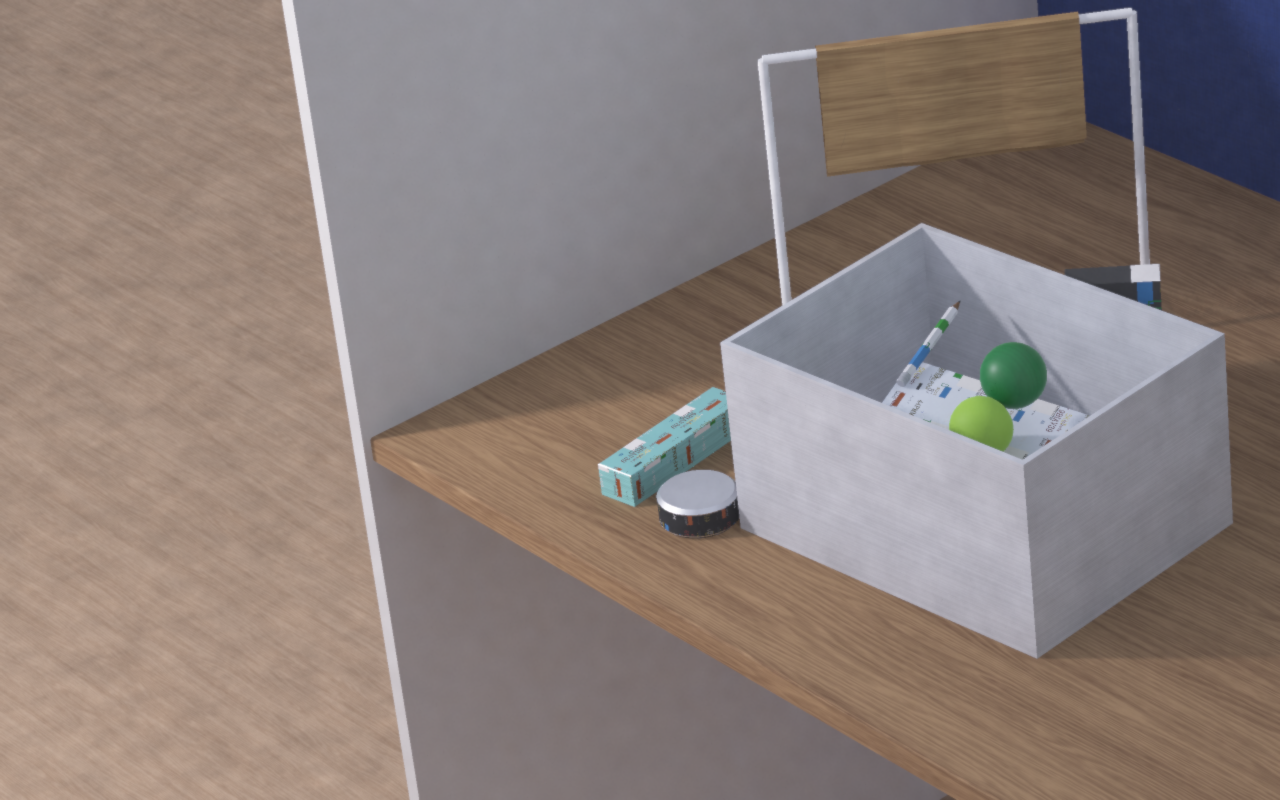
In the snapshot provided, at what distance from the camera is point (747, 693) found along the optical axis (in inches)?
209.93

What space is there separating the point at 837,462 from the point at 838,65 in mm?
462

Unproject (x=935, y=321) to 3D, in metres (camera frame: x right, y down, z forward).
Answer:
(0.309, -0.082, 4.673)

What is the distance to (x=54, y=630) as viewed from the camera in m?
6.19

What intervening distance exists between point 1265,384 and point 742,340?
1.988ft

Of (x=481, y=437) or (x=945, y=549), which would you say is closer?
(x=945, y=549)

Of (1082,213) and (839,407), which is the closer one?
(839,407)

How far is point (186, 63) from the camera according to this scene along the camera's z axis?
7718 millimetres

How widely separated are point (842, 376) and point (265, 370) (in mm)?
2292

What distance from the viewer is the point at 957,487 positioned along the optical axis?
168.75 inches

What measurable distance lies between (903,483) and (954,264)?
0.35 metres

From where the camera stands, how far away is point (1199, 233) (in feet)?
16.42

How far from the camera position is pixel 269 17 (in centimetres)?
784.4

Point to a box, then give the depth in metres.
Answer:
[667, 449], 4.646 metres

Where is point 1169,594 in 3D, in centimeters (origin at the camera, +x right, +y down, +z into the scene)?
(52.0, 19.1, 438.3)

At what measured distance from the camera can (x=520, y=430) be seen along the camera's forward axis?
4.79m

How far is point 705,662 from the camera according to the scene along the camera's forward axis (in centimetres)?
526.6

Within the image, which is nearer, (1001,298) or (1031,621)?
(1031,621)

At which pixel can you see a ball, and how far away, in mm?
(1013, 375), 4392 mm
